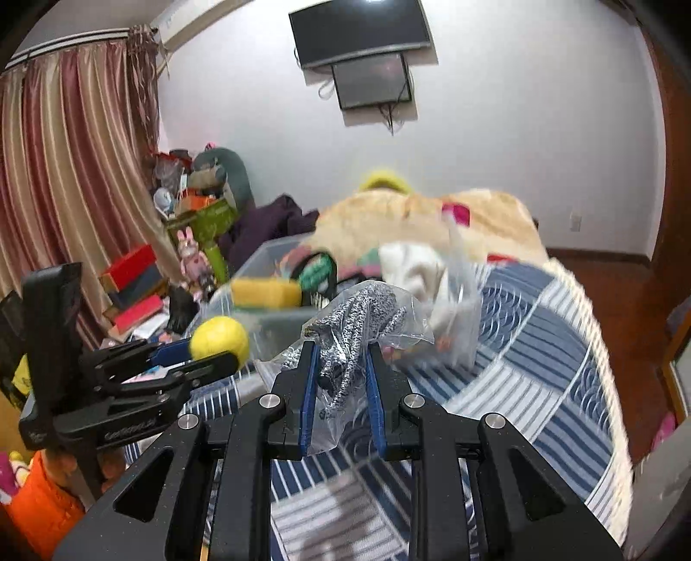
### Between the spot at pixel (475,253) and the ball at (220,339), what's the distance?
550 millimeters.

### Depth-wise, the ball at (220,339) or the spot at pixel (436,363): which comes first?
The ball at (220,339).

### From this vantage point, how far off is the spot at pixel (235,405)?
239 millimeters.

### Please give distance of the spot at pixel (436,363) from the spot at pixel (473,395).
44 millimeters.

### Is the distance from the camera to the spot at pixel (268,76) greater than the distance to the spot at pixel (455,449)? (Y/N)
Y.

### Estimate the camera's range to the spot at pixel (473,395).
179 millimeters.

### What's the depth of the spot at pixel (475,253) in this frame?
544 millimeters.

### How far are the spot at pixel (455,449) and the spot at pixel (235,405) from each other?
243 millimeters.

